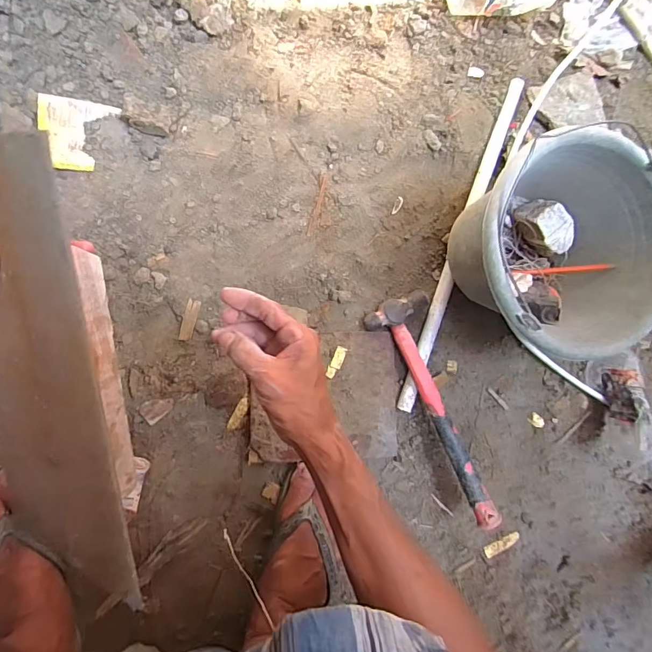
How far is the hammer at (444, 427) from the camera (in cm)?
58.8
